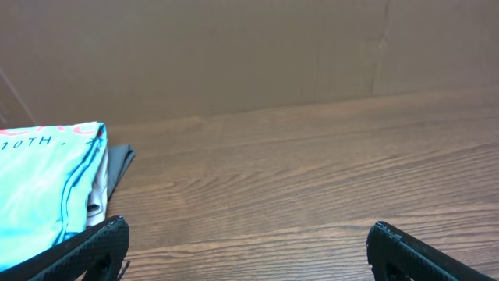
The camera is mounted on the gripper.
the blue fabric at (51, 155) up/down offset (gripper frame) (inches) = 3.5 down
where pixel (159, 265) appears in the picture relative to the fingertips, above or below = below
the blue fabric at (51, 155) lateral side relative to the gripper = left
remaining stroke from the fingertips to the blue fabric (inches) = 8.5
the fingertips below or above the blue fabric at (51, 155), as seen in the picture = below
